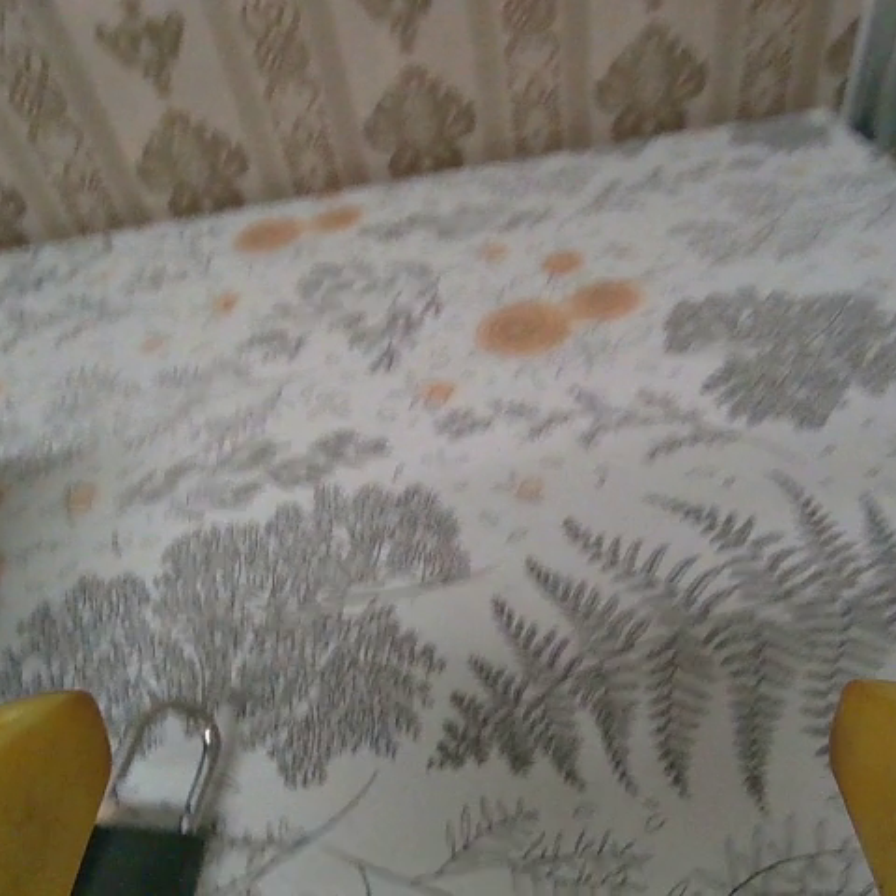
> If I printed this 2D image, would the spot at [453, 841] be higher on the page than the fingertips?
nope
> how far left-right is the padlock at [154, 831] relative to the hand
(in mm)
left by 77 millimeters
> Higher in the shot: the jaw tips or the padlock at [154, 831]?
the jaw tips
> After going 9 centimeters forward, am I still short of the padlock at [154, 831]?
nope
